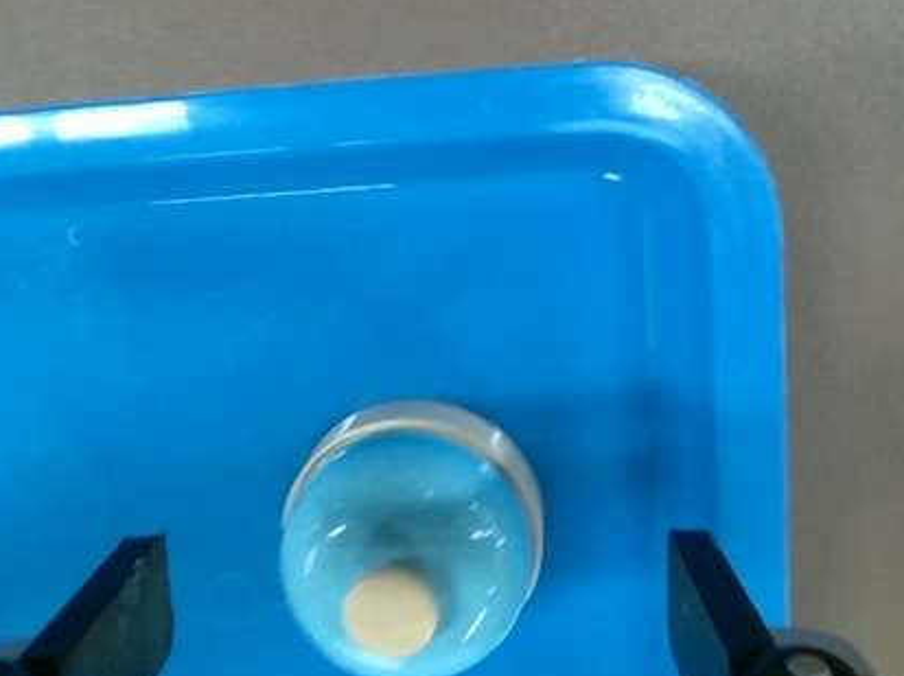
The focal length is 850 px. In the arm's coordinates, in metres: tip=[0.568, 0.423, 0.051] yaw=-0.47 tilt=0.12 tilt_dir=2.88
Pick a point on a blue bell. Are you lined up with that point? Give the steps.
Blue bell: pixel (410, 539)
Spot straight below the gripper: (434, 498)
Gap right in the image ≈ -0.004 m
Gap up in the image ≈ -0.008 m
Image right, in the arm's axes = (cos(yaw), sin(yaw)) = (cos(-0.47), sin(-0.47)) = (0.892, -0.453)
Image up, in the arm's axes = (-sin(yaw), cos(yaw)) = (0.453, 0.892)
Move = gap right × image right + gap up × image up = -0.004 × (0.892, -0.453) + (-0.008) × (0.453, 0.892) = (-0.007, -0.005) m
New position = tip + move = (0.568, 0.423) + (-0.007, -0.005) = (0.561, 0.418) m
Distance to move = √((-0.007)² + (-0.005)²) = 0.009 m
Lined up (within 0.02 m)? 0.009 < 0.02, so yes
